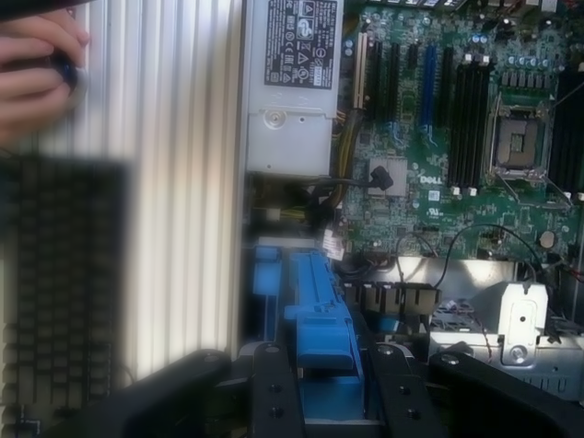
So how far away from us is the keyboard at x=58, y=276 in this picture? 410 millimeters.
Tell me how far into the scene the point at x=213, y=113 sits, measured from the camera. 439 millimeters.
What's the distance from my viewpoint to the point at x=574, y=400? 377 millimeters.
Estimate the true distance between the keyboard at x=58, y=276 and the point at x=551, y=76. 621 millimeters.
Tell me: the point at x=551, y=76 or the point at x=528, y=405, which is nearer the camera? The point at x=528, y=405.
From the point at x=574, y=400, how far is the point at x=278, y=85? 438 millimeters.
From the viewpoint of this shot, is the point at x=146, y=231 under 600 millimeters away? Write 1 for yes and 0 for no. 1
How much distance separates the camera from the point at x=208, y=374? 95 millimeters.
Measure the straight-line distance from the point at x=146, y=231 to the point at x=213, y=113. 166 millimeters.
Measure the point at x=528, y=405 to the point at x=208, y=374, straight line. 78 millimeters.
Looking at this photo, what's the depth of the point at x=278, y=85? 271 millimeters.
